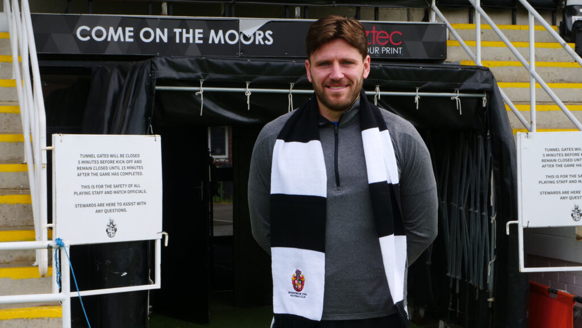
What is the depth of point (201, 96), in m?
4.773
